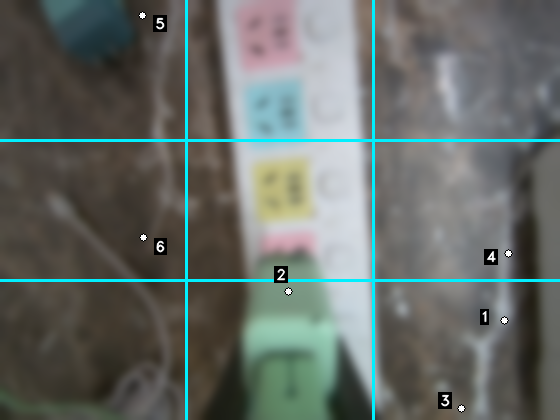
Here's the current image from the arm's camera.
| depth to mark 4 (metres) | 0.163 |
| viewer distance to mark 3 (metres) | 0.178 |
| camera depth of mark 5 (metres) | 0.179 |
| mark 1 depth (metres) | 0.168 |
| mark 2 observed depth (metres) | 0.075 |
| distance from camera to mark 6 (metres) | 0.198 |
